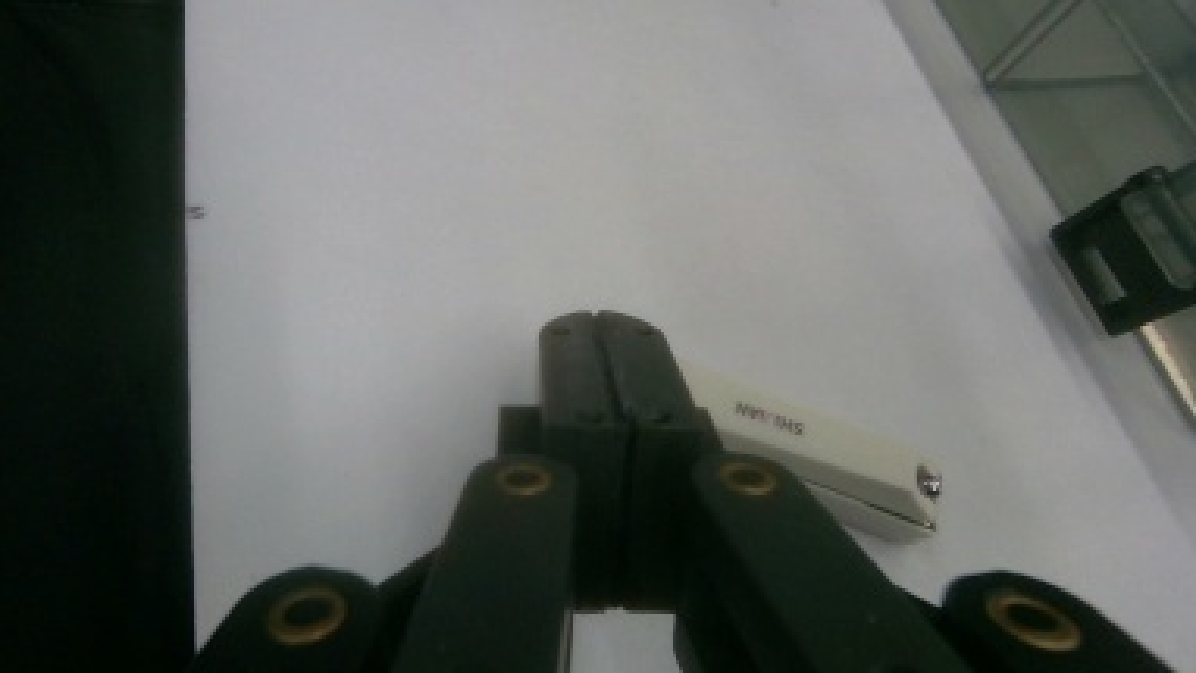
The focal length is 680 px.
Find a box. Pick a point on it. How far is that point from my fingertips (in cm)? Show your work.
Where the fingertips would meet: at (584, 362), depth ≈ 11.2 cm
Box: at (1131, 242), depth ≈ 13.7 cm
Forward = object depth − fingertip depth = 13.7 − 11.2 = 2.5 cm
Right of the fingertips ≈ 11.3 cm
Down from the fingertips ≈ -2.3 cm
Total distance = √(forward² + right² + down²) = √(2.5² + 11.3² + (-2.3)²) = 11.8 cm
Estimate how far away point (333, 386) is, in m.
0.117
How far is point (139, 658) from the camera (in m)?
0.098
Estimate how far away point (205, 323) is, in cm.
11.8
